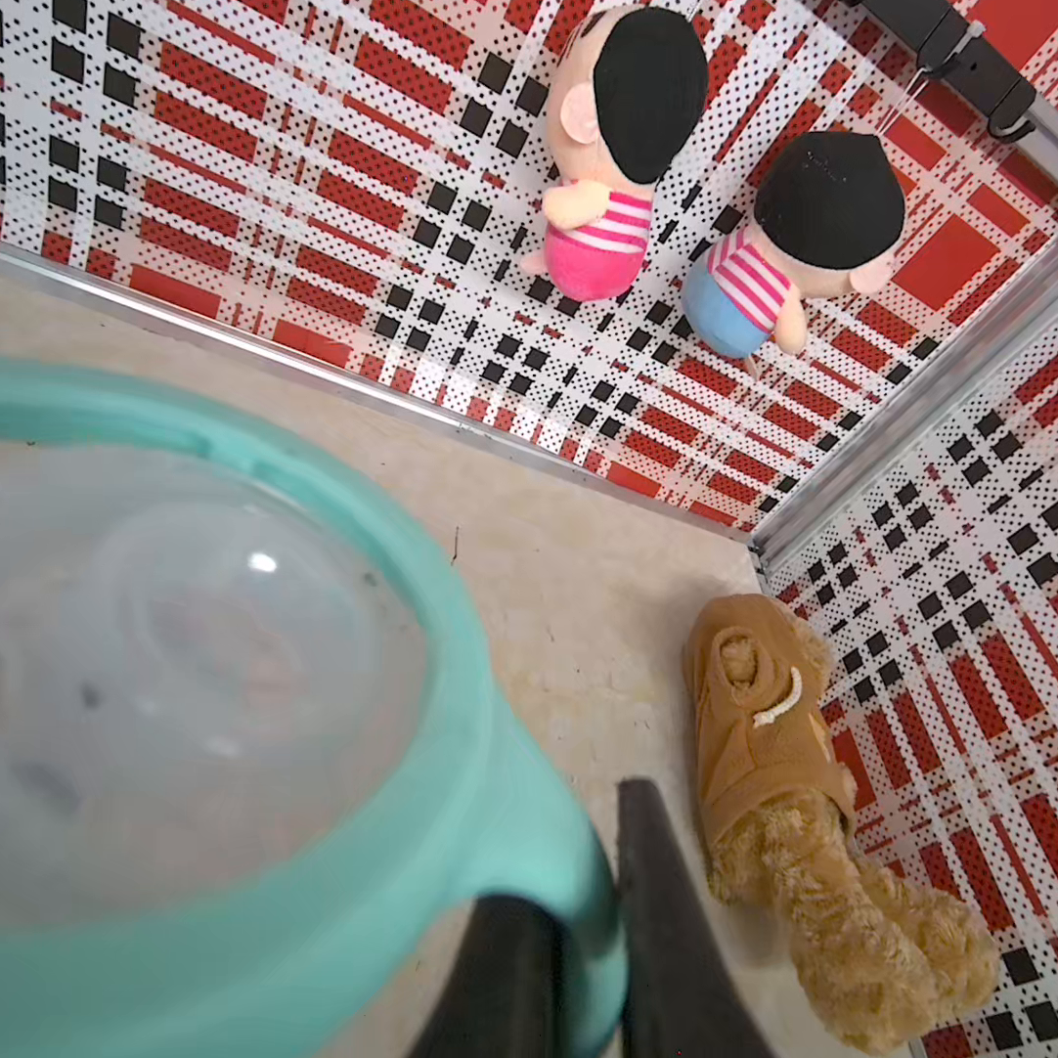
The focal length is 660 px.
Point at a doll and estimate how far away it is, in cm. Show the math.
Position in the image: (816, 242)
Edges: (753, 211), (856, 291)
Apparent size = sqrt((856 - 753)^2 + (291 - 211)^2) = 130 px
Physical size ≈ 9.3 cm
Depth = focal length * physical size / apparent size = 660 * 9.3 / 130 = 47.2 cm
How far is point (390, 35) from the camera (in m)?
0.453
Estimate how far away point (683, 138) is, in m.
0.423
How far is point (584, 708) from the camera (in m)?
0.507
